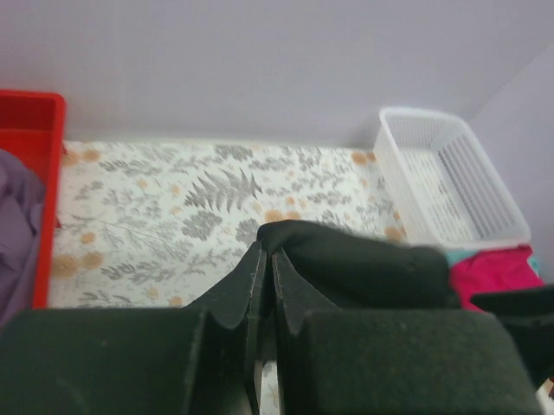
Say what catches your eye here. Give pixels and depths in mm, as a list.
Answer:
- dusty purple t-shirt (17, 233): 432 mm

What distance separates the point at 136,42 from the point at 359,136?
1.737 feet

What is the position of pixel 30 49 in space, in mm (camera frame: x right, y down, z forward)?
(-350, -236, 490)

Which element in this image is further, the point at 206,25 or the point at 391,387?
the point at 206,25

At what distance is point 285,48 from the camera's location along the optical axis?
57.7 centimetres

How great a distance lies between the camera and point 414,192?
2.140 ft

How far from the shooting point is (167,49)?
53.4 cm

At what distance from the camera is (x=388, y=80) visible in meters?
0.689

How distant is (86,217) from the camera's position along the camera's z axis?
0.546 metres

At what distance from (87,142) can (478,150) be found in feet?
2.782

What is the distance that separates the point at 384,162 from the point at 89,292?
637mm

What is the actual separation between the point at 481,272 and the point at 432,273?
549mm

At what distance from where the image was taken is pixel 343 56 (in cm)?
61.5

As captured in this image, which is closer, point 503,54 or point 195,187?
point 195,187

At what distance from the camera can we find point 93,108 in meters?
0.599

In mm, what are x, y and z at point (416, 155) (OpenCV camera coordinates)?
(380, -144, 875)

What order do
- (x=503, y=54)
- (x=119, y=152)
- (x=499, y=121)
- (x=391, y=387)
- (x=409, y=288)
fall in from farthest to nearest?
(x=499, y=121) > (x=503, y=54) > (x=119, y=152) > (x=409, y=288) > (x=391, y=387)

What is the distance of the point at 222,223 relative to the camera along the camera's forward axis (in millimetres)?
614
